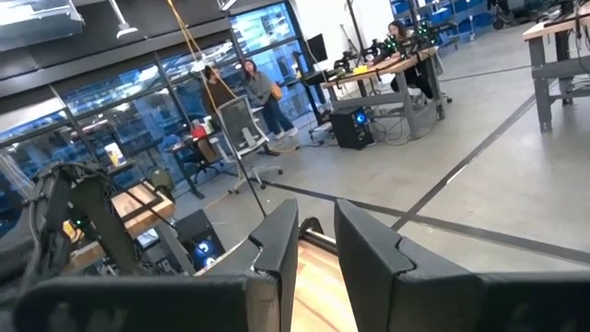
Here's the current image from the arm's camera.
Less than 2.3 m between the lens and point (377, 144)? No.
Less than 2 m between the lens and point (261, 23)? No.
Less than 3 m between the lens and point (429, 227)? Yes.
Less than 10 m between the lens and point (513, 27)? Yes.
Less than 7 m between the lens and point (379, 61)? Yes.
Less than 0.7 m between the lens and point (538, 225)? No.
